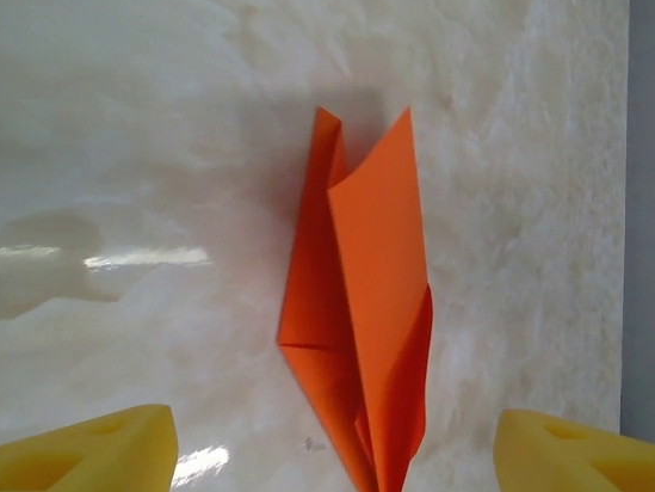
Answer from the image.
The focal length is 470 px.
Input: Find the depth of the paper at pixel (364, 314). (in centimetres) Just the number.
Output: 16.8
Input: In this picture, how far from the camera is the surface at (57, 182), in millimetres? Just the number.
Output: 130
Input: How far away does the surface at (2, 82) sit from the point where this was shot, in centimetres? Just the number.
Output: 12.1
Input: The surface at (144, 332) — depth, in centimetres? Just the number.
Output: 14.7
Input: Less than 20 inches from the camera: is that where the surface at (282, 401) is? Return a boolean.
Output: True
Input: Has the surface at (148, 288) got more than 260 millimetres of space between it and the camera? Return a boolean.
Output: False
